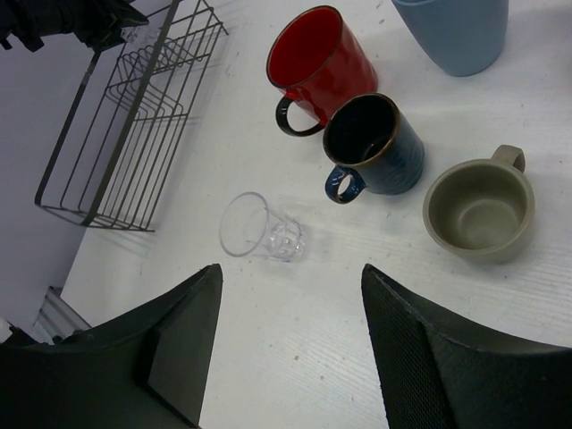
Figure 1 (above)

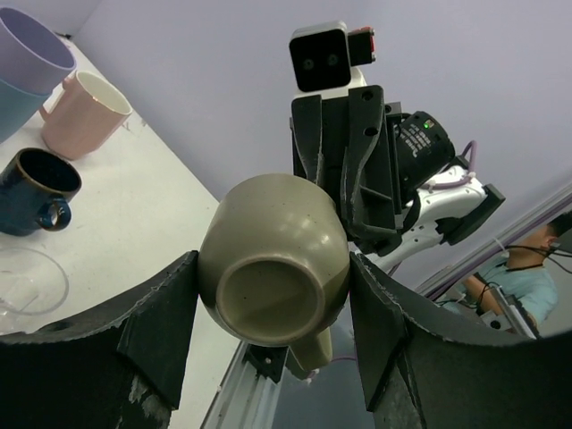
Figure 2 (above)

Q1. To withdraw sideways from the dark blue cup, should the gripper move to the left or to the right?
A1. Right

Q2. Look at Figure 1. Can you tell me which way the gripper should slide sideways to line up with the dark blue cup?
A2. Right

